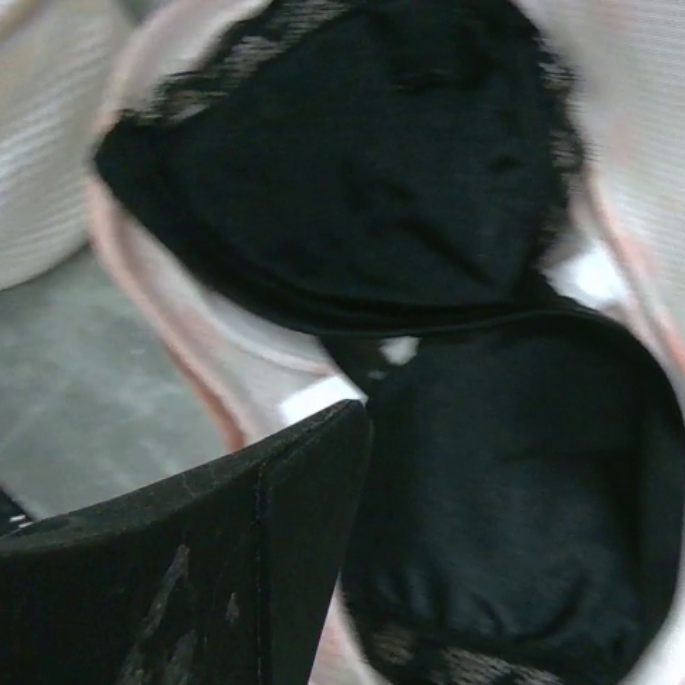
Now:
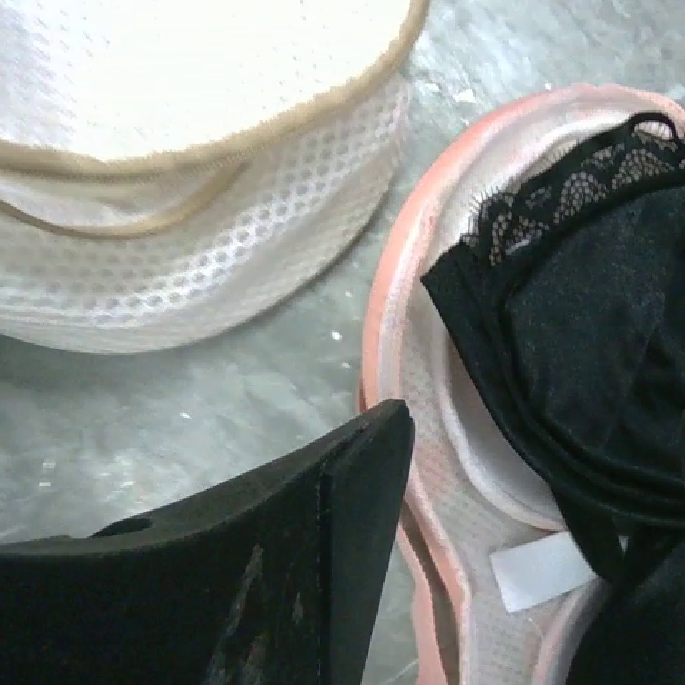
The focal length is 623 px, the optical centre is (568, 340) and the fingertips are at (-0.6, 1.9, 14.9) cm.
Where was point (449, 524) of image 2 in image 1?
[234, 380]
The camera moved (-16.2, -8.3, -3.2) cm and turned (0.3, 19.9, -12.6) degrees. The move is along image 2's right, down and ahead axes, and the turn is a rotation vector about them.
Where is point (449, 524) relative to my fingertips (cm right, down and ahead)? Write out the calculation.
Match in image 1: (234, 380)
Lens distortion: small
Corrected for the turn = (234, 380) rotated by (-0.3, -19.9, 12.6) degrees = (-126, 270)
Disparity in x = -126 - 449 = -575 px
Pixels from centre = -126 - 568 = -694 px
Depth = (focal length · move right - pixels from centre · move ahead) / disparity = (623 · (-16.2) - (-694) · (-3.2)) / (-575) = (-10092.6 - 2220.8) / (-575) = -12313.4 / (-575) = 21.4 cm
Right of the camera = (x - centre x) · depth / focal length = (449 - 568) · 21.4 / 623 = -4.1 cm
Down from the camera = (y - centre y) · depth / focal length = (524 - 340) · 21.4 / 623 = 6.3 cm
Offset = (right, down, depth) - fingertips = (-4.1, 6.3, 21.4) - (-0.6, 1.9, 14.9) = (-3.5, 4.4, 6.5) cm
Would closing now pinch that exact spot? no
